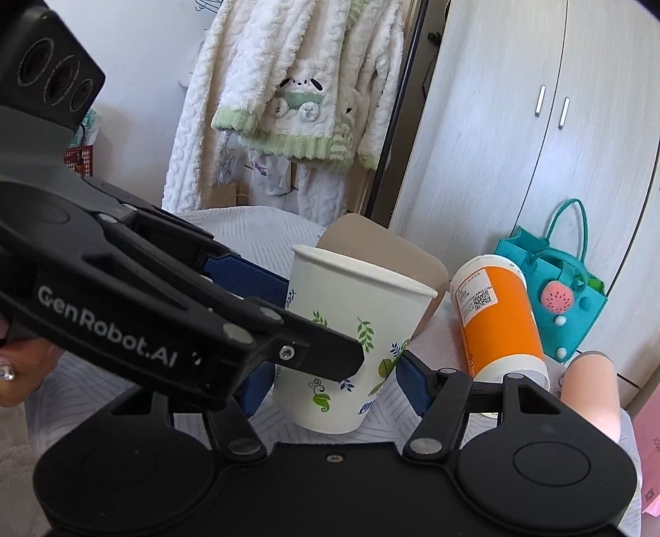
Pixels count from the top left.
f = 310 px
[request] What is the depth value of the fluffy white robe seen at 288,94, in meters? No need to be exact. Format: JSON
[reply] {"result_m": 0.58}
[request] I'm wondering how far the tan cup seen at 387,252 is from the teal bag seen at 552,298. [meters] No need to be exact. Format: JSON
[reply] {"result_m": 0.51}
[request] In this picture, how far from the camera is the tan cup seen at 387,252, in meters? No need to be exact. Format: JSON
[reply] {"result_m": 0.24}
